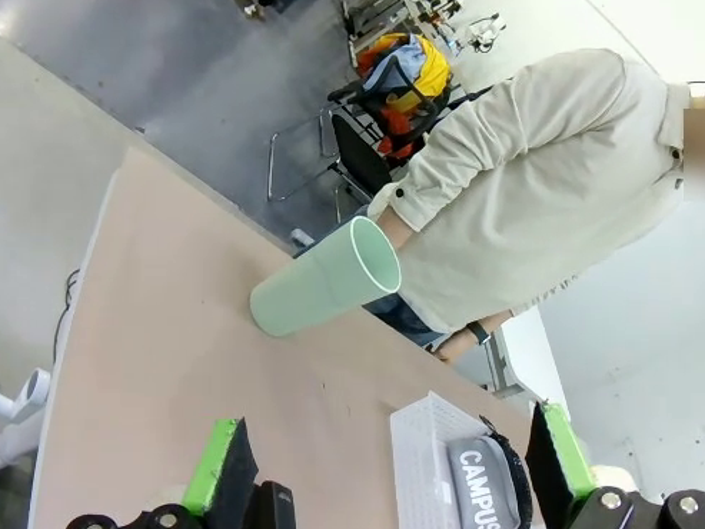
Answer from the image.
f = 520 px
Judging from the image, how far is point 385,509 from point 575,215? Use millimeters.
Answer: 564 mm
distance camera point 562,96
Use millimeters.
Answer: 737 mm
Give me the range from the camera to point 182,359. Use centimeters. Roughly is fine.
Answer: 47 cm
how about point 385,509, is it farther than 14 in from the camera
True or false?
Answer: True
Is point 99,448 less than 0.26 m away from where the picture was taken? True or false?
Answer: False
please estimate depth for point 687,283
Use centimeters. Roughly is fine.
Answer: 306 cm
